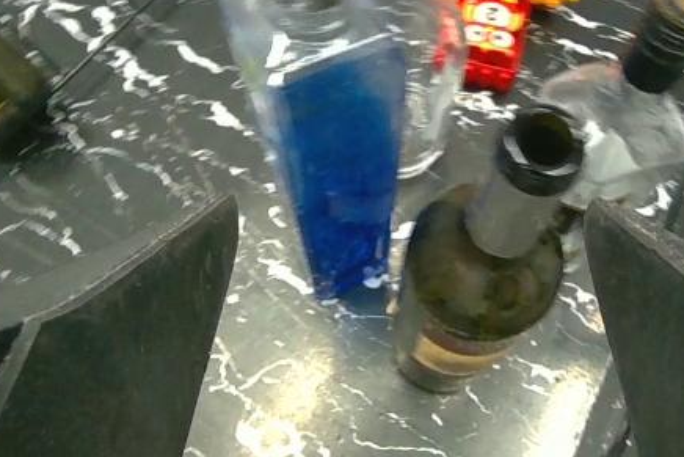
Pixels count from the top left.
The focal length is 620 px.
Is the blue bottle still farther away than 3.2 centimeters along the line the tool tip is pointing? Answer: yes
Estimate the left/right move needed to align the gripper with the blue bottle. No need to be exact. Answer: 3 centimeters to the left, roughly.
